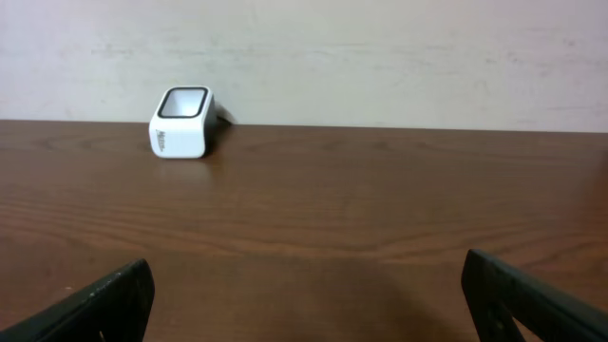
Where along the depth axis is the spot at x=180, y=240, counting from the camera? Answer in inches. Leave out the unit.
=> 13.4
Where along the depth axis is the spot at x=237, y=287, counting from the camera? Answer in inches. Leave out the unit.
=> 11.3
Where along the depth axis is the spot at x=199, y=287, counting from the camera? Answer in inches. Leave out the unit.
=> 11.3
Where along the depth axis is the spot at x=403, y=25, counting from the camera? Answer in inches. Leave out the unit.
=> 20.1
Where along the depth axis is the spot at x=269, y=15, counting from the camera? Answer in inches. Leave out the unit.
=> 20.5
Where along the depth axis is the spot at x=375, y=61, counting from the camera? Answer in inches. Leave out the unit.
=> 21.4
